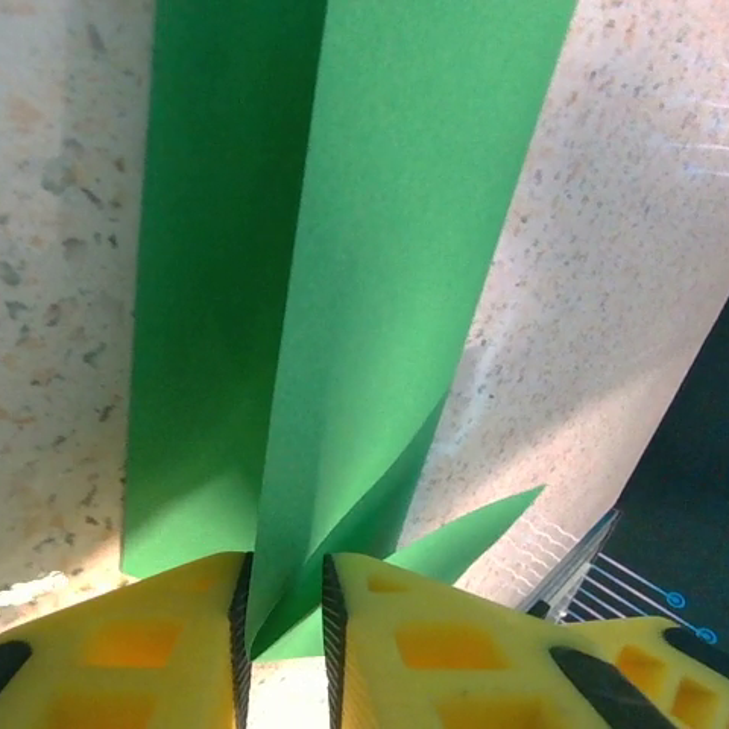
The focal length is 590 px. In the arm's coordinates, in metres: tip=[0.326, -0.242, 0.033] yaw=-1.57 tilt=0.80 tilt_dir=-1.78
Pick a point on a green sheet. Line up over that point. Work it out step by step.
Green sheet: at (278, 166)
Spot straight below the gripper: (265, 560)
Error right in the picture ~ 0.009 m
Error up in the picture ~ 0.061 m
Picture right, in the arm's axes = (cos(yaw), sin(yaw)) = (cos(-1.57), sin(-1.57)) = (0.001, -1.000)
Picture up, in the arm's axes = (-sin(yaw), cos(yaw)) = (1.000, 0.001)
Move = error right * picture right + error up * picture up = 0.009 * (0.001, -1.000) + 0.061 * (1.000, 0.001) = (0.061, -0.009) m
Goal = tip + move = (0.326, -0.242) + (0.061, -0.009) = (0.387, -0.251) m
Length of the move = sqrt(0.061**2 + (-0.009)**2) = 0.062 m
Already lined up (within 0.02 m)? 0.062 >= 0.02, so no
